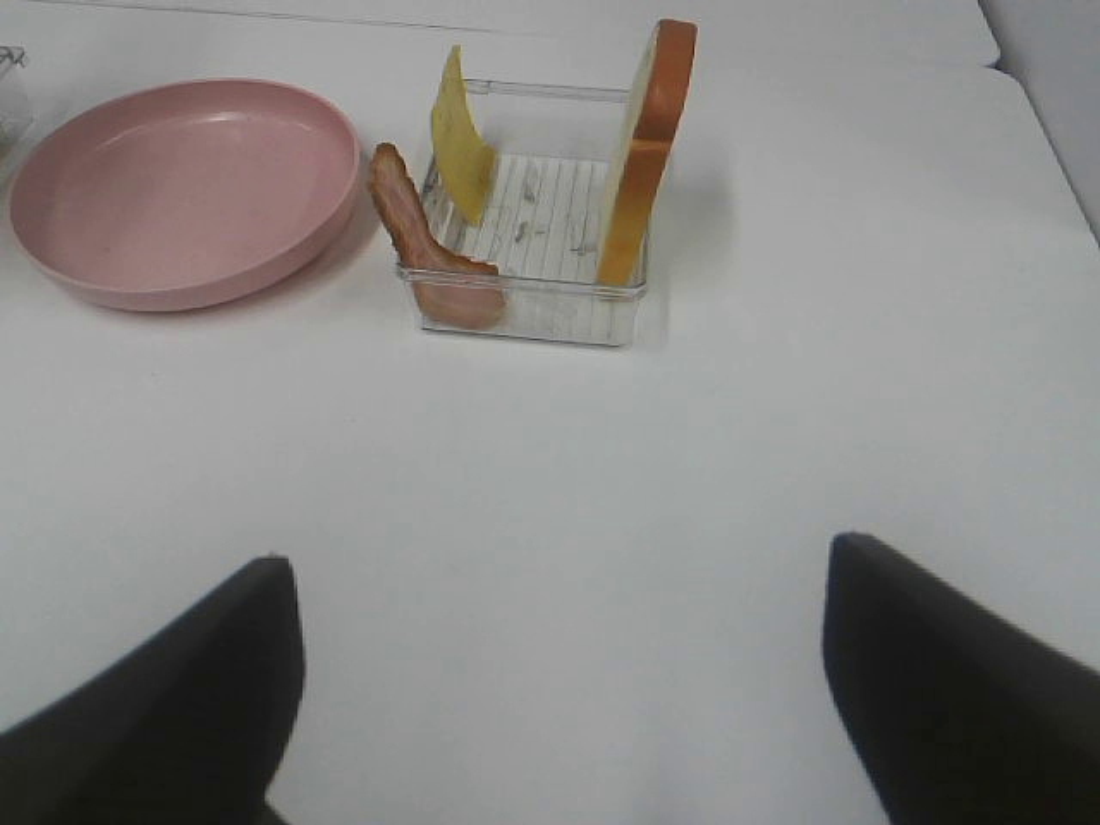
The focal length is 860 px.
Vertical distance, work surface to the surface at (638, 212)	6.7 cm
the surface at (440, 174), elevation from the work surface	4.0 cm
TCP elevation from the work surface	24.1 cm
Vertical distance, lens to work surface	35.4 cm
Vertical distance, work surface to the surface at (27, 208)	2.2 cm
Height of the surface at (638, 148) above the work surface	10.2 cm
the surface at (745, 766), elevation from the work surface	0.0 cm
